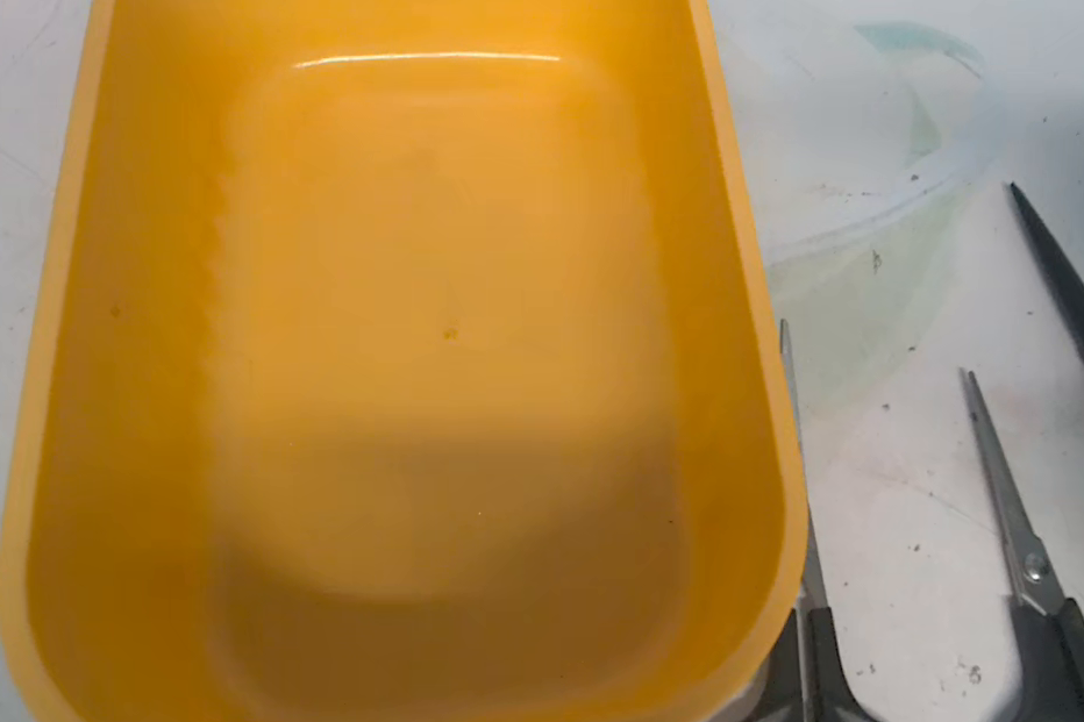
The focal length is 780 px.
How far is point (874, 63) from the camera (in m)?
0.316
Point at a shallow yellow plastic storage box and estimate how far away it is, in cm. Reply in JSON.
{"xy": [134, 263], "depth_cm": 19.4}
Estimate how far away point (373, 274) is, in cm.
24.9
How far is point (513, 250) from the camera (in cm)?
25.8
